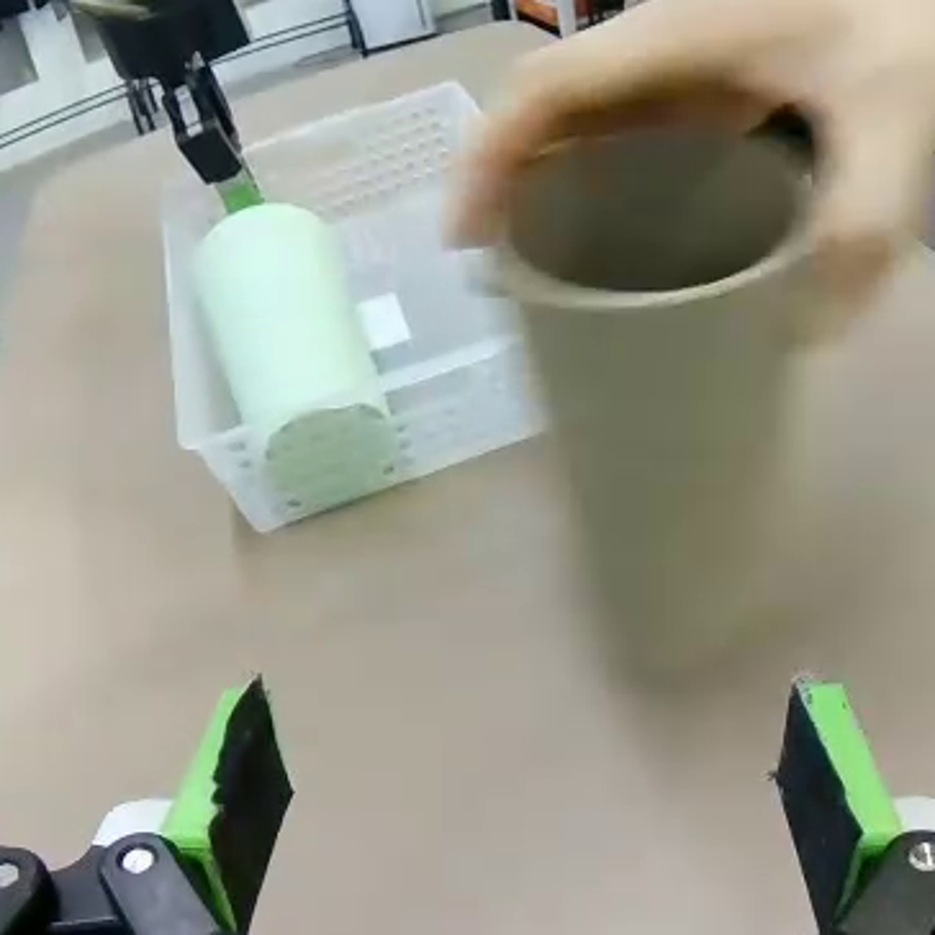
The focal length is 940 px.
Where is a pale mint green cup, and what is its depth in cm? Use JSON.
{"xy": [294, 335], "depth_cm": 42.6}
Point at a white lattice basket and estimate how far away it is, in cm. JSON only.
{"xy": [409, 147], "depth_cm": 61.6}
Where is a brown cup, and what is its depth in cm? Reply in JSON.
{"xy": [664, 430], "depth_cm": 23.0}
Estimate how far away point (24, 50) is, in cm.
326.4
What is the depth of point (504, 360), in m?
0.415
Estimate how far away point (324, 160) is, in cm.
59.7
